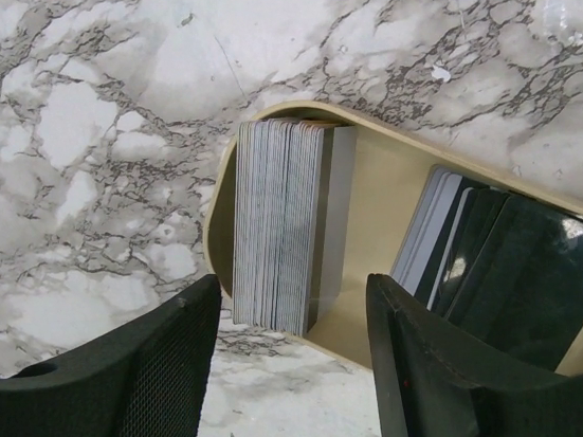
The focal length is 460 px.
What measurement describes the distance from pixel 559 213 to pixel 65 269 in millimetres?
278

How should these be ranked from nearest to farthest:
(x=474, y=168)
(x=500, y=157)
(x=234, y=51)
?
(x=474, y=168) → (x=500, y=157) → (x=234, y=51)

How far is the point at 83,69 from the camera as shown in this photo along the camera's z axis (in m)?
0.257

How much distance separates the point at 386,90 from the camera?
212 millimetres

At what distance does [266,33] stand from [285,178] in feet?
0.288

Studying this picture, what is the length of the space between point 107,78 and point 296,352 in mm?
183

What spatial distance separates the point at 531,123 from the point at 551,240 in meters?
0.052

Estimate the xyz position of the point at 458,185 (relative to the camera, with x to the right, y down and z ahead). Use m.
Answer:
(0.075, -0.015, 0.202)

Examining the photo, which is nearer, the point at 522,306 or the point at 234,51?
the point at 522,306

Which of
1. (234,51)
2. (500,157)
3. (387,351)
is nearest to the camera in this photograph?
(387,351)

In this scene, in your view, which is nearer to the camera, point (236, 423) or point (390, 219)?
point (390, 219)

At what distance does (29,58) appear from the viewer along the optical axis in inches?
10.47

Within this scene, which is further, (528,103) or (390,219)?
(390,219)

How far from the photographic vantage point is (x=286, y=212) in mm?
180

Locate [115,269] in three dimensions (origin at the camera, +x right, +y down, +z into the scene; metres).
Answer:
(-0.106, 0.031, 0.282)

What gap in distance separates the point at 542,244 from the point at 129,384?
0.176 metres

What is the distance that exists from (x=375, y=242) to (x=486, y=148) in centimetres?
6.9

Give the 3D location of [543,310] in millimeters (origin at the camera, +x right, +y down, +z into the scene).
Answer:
(112, 41, 196)

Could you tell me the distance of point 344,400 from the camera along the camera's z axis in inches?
10.11

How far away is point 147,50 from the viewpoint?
9.59 inches

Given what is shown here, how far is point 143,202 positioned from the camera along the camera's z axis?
0.265 m

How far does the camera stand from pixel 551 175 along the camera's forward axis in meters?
0.199

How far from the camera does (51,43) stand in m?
0.260
